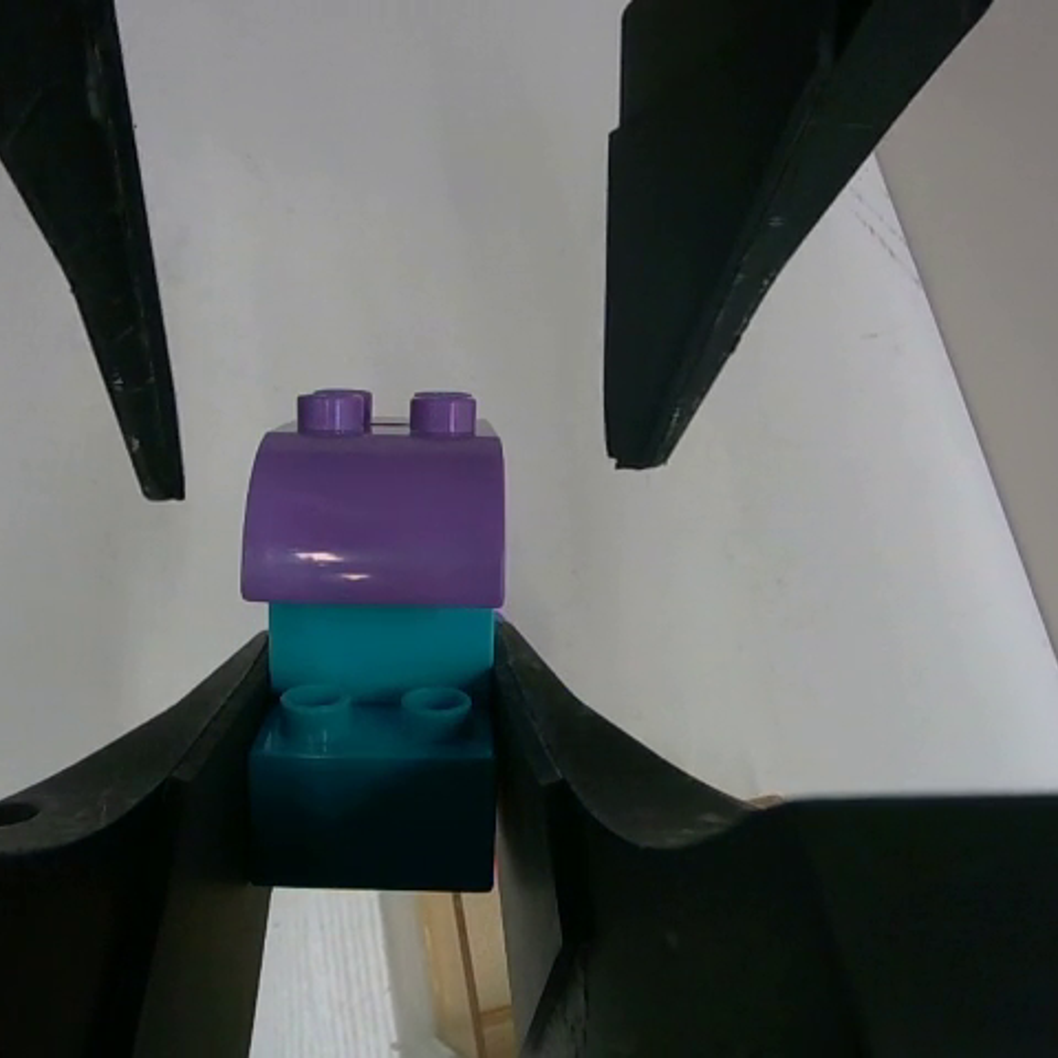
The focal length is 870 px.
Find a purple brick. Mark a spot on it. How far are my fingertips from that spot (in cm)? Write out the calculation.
Where the fingertips would meet: at (388, 648), depth ~ 14.9 cm
Purple brick: at (382, 512), depth ~ 10.8 cm
Forward = object depth - fingertip depth = 10.8 - 14.9 = -4.1 cm
Right of the fingertips ~ 0.1 cm
Down from the fingertips ~ -2.2 cm
Straight-line distance = sqrt(forward**2 + right**2 + down**2) = sqrt((-4.1)**2 + 0.1**2 + (-2.2)**2) = 4.7 cm
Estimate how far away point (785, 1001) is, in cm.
3.6
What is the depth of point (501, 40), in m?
0.584
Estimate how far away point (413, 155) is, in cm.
52.7
